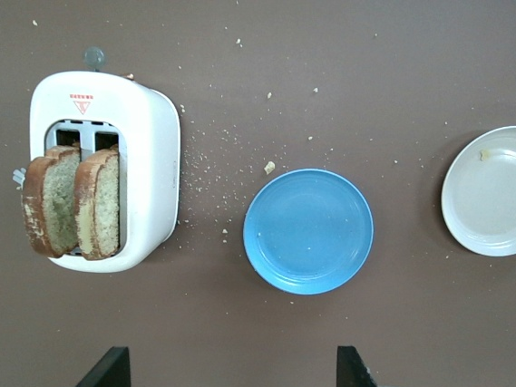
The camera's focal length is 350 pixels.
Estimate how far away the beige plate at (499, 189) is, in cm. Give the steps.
Real span ≈ 19.4 cm
Edges: (492, 130), (492, 256)
Span in the image = 256 - 130 = 126 px
Depth = focal length · real span / span in the image = 350 · 19.4 / 126 = 53.9 cm
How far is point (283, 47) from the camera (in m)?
0.50
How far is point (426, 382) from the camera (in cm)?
62.0
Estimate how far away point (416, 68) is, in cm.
50.9
